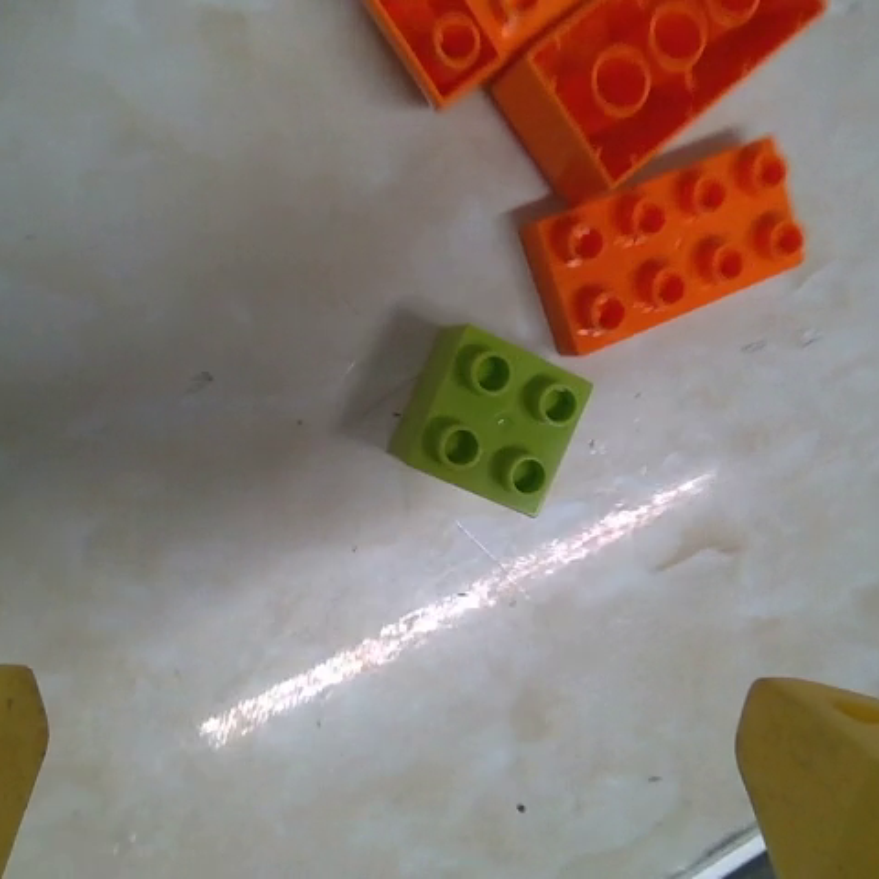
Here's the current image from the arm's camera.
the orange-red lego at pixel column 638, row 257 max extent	64 mm
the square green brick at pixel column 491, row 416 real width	34 mm
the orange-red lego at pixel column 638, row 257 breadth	31 mm
